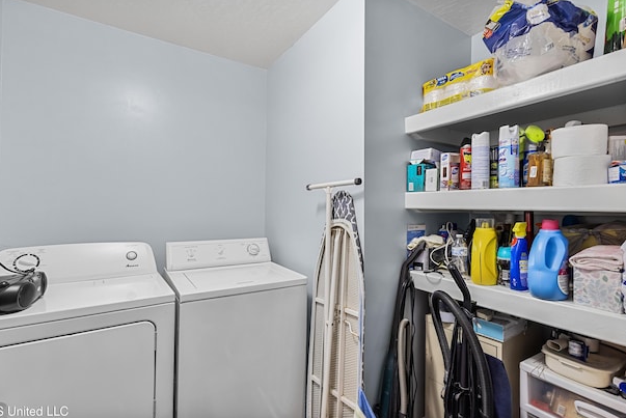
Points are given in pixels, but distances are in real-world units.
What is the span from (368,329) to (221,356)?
72 cm

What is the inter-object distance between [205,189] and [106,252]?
78 centimetres

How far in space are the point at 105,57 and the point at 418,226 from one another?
2.17 m

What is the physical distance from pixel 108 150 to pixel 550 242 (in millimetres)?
2365

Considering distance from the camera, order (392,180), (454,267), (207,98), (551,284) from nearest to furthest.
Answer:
(551,284) < (454,267) < (392,180) < (207,98)

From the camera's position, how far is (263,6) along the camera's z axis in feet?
5.60

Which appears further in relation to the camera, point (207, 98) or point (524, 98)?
point (207, 98)

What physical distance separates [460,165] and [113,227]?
2.07 m

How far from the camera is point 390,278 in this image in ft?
5.13

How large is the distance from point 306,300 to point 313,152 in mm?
882

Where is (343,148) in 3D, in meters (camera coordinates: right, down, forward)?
(0.16, -0.32, 1.62)

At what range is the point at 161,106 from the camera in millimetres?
2073

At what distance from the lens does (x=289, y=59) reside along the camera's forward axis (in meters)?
2.16

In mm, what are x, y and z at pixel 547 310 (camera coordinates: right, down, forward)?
(822, 357, 1075)

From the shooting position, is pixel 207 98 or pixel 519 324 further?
pixel 207 98

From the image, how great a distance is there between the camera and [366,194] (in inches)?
58.2

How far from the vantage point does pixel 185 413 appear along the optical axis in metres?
1.38

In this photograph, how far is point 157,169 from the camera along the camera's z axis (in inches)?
81.6

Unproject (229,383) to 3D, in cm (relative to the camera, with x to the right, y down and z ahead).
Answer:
(-41, 86, 149)

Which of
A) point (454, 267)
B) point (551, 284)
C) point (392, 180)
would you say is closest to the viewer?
point (551, 284)

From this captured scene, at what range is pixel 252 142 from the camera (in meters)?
2.44

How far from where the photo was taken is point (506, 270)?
128 centimetres

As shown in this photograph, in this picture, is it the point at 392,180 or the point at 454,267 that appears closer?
the point at 454,267
